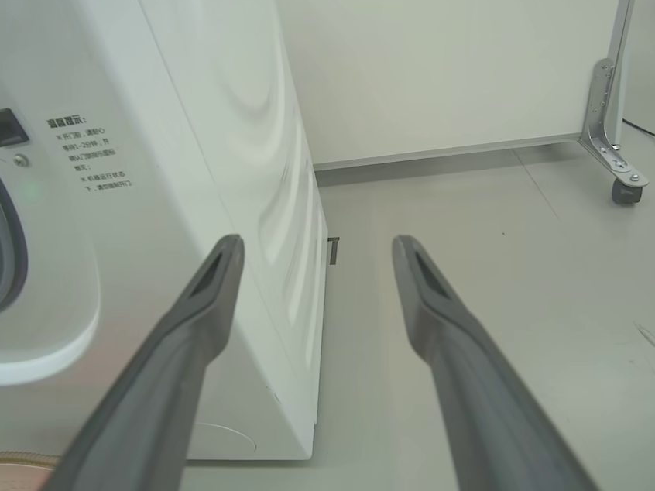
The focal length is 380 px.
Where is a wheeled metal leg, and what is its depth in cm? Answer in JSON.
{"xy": [629, 186], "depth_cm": 70.8}
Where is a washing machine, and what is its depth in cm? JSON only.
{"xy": [57, 128], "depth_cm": 20.4}
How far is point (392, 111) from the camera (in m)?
0.839
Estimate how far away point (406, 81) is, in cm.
79.6
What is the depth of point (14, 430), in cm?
48.8
